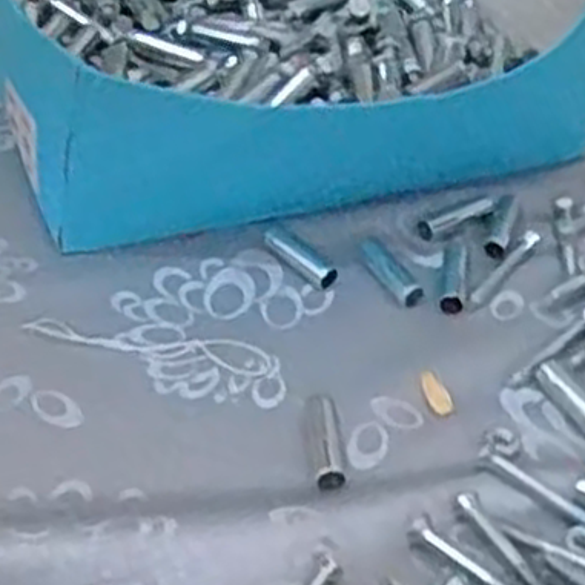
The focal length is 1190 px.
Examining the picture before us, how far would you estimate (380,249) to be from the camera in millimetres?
548

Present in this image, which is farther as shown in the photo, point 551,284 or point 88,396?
point 551,284

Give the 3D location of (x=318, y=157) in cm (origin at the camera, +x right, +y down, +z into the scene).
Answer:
(1.2, -6.0, 52.8)

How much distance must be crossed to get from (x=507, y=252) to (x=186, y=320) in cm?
15.1

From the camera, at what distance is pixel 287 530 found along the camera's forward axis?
42.8cm

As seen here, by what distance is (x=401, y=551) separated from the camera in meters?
0.430

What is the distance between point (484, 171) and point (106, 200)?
187 millimetres

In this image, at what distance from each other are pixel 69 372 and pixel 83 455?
46 mm

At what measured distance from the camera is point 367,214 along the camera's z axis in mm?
575

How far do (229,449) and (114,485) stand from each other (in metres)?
0.047

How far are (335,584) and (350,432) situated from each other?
7.1 centimetres

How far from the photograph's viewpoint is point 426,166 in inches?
22.15

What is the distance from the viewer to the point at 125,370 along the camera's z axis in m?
0.486

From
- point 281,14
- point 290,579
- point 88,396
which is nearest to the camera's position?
point 290,579

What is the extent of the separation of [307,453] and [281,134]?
14.2 cm

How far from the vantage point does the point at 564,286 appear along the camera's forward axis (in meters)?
0.536

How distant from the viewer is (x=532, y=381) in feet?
1.623

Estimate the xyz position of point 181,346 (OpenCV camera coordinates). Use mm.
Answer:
(-46, 22, 497)

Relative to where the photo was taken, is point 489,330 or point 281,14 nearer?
point 489,330

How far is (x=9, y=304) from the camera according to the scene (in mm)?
513

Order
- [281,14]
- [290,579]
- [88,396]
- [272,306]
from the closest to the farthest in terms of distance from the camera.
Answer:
[290,579], [88,396], [272,306], [281,14]

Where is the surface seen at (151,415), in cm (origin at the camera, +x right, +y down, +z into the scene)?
(-5.5, 4.8, 46.8)

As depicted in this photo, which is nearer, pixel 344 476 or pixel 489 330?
pixel 344 476
